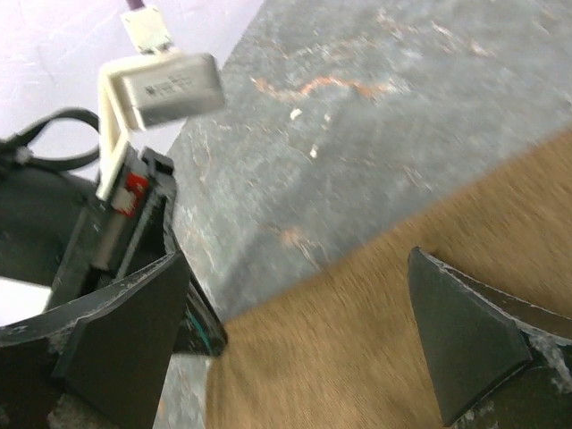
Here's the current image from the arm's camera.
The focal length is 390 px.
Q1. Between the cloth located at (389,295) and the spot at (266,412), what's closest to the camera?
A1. The cloth located at (389,295), by the look of it.

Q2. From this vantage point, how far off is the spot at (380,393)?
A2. It's about 0.152 metres away.

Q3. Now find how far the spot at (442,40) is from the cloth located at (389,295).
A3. It comes to 0.133 metres.

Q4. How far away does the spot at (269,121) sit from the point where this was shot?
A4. The depth is 0.305 metres.

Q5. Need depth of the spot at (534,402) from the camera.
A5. Close to 0.068 metres.

